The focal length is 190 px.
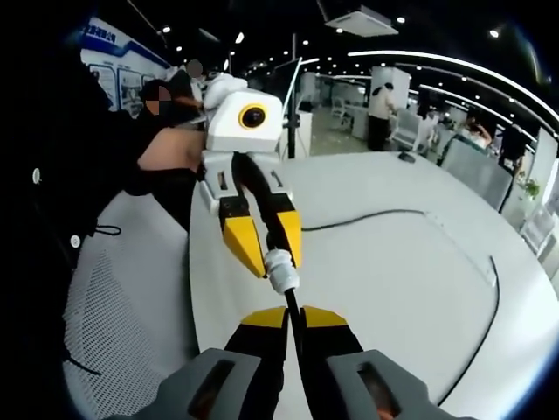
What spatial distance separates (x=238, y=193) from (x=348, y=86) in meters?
5.950

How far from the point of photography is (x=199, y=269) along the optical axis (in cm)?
29.3

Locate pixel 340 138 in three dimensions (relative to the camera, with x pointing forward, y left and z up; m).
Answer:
(3.613, -1.135, 1.706)

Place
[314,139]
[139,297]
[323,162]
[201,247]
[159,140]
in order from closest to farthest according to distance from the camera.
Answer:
[139,297] < [159,140] < [201,247] < [323,162] < [314,139]

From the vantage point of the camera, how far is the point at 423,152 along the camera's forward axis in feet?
7.821

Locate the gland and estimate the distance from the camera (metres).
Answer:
[281, 266], 0.128 metres

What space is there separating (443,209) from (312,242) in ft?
1.535

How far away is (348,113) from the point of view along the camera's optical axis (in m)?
3.910

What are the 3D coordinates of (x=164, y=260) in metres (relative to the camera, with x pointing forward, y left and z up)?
(0.271, 0.217, -0.074)

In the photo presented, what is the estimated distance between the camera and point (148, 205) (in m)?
0.282

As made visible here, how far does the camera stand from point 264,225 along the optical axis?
388mm

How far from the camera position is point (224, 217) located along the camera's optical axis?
139mm

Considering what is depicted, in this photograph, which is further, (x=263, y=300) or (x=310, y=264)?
(x=310, y=264)

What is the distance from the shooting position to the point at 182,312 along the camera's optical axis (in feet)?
0.771

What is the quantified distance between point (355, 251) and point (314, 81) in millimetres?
5737

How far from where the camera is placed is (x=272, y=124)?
0.180 metres

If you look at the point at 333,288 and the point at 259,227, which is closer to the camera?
the point at 333,288

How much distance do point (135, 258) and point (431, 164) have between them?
4.062ft

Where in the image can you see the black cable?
(294, 307)
